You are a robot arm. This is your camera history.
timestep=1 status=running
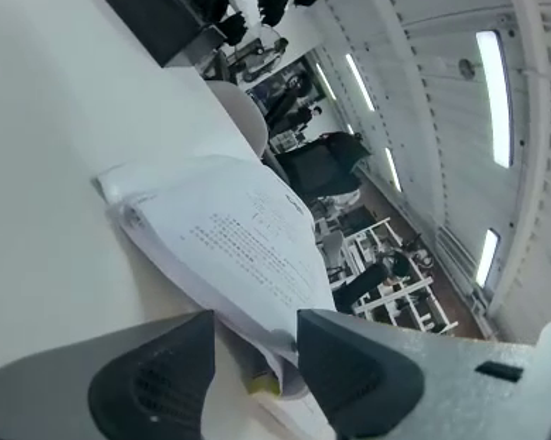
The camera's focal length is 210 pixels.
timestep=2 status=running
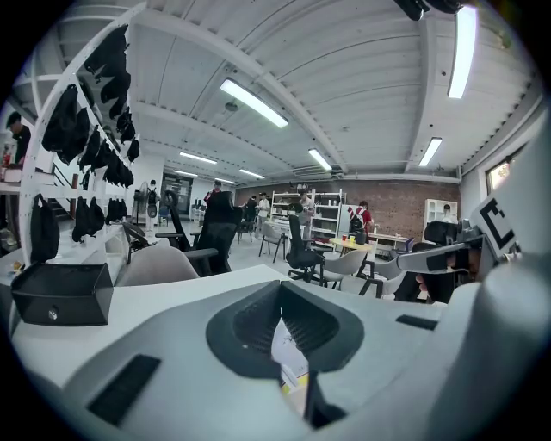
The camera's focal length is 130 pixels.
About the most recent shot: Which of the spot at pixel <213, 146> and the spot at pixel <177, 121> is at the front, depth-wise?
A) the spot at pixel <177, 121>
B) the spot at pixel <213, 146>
A) the spot at pixel <177, 121>
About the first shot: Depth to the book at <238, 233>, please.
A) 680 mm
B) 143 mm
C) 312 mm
B) 143 mm
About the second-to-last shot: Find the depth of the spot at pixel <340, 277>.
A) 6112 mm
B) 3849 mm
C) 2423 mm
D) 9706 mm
C) 2423 mm
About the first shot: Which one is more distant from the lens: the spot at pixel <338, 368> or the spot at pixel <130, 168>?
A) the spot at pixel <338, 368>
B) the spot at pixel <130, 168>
B) the spot at pixel <130, 168>
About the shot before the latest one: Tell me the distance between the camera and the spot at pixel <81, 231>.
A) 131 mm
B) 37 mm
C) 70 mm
C) 70 mm
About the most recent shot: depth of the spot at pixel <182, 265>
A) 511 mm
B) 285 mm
A) 511 mm
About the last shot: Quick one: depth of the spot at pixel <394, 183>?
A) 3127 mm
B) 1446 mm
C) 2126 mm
A) 3127 mm
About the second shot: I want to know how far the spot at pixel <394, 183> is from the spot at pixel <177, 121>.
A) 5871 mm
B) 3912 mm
A) 5871 mm
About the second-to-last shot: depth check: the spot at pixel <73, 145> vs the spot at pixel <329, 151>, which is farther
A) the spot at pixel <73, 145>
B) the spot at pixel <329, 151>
B) the spot at pixel <329, 151>
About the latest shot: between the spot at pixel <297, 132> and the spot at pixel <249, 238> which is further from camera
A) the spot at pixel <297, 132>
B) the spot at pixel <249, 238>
B) the spot at pixel <249, 238>
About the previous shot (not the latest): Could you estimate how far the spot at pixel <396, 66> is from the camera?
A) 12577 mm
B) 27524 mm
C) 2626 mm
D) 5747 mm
C) 2626 mm
